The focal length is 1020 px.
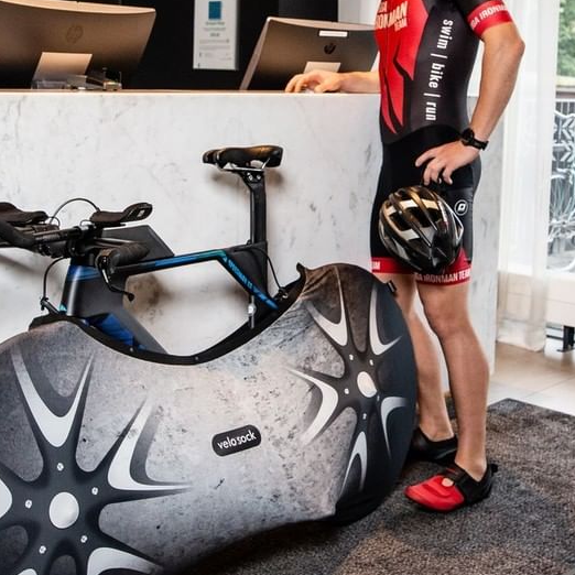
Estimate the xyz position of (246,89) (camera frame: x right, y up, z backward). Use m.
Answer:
(-0.12, 0.56, -2.85)

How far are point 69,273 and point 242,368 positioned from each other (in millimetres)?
397

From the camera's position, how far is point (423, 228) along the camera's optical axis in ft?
7.90

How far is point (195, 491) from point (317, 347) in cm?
44

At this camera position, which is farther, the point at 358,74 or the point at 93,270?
the point at 358,74

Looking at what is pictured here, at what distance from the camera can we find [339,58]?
3171 millimetres

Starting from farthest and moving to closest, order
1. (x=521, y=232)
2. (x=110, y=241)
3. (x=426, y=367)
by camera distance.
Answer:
(x=521, y=232) → (x=426, y=367) → (x=110, y=241)

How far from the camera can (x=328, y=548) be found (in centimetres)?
246

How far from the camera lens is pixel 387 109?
2642 mm

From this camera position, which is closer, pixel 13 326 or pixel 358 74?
pixel 13 326

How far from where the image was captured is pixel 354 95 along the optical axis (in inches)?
112

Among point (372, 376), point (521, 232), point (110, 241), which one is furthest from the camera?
point (521, 232)

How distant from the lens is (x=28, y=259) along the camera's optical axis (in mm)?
2090

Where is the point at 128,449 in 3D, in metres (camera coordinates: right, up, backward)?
(-0.28, -0.28, -1.83)

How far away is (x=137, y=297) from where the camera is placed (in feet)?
7.63

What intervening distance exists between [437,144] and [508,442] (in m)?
1.09

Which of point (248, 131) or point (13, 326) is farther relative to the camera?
point (248, 131)

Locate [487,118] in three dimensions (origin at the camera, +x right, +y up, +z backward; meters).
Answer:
(0.49, 0.42, -2.50)

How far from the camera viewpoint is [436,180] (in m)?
2.54

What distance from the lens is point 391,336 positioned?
7.96 feet

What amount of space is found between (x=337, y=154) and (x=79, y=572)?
140 cm

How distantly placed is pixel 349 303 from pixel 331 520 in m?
0.48

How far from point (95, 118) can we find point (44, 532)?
0.87m
